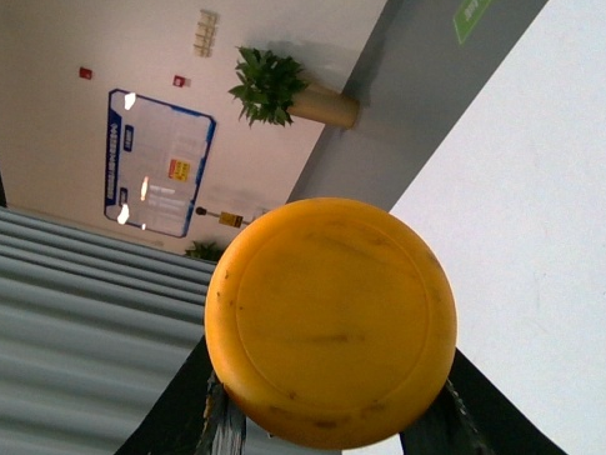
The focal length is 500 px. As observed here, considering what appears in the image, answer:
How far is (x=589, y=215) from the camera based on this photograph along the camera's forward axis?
15.19 inches

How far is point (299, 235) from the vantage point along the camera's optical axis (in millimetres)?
78

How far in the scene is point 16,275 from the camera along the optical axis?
1.31 metres

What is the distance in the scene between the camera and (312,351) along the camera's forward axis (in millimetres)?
73

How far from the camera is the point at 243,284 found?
0.07 metres

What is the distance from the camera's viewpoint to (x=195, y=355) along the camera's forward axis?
0.08 meters

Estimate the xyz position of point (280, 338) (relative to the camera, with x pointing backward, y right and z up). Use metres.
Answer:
(-0.073, -0.003, -0.016)

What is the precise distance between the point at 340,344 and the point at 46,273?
4.726 feet

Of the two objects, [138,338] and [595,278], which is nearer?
[595,278]

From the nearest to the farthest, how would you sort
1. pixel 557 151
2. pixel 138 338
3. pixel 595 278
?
pixel 595 278 → pixel 557 151 → pixel 138 338

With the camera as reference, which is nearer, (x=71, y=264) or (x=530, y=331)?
(x=530, y=331)

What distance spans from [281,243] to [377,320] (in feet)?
0.06

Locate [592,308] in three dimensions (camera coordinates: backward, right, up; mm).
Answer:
(-363, 201, -56)

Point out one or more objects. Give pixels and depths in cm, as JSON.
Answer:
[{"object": "round yellow-orange mushroom-capped button", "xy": [330, 319], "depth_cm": 7.4}]

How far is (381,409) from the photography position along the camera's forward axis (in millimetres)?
71

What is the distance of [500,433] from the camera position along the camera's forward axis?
0.224 ft

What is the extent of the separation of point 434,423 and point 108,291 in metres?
1.40

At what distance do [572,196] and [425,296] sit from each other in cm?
38.5
